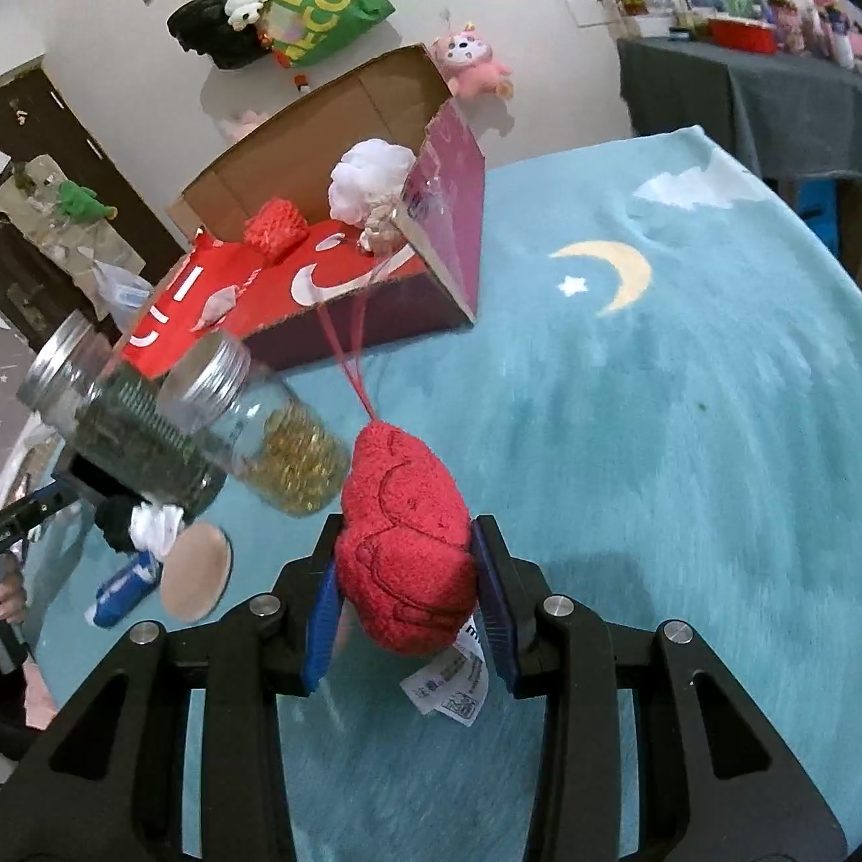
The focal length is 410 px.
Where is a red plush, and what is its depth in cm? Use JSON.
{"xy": [405, 567], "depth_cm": 9.5}
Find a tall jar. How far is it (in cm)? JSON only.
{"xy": [246, 420], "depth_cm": 13.8}
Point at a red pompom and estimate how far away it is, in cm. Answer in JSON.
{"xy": [276, 229], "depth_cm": 37.1}
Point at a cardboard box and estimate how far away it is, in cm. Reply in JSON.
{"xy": [398, 97], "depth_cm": 29.1}
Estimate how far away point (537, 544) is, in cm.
11.9
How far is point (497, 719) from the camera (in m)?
0.09
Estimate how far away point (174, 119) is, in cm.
100.9
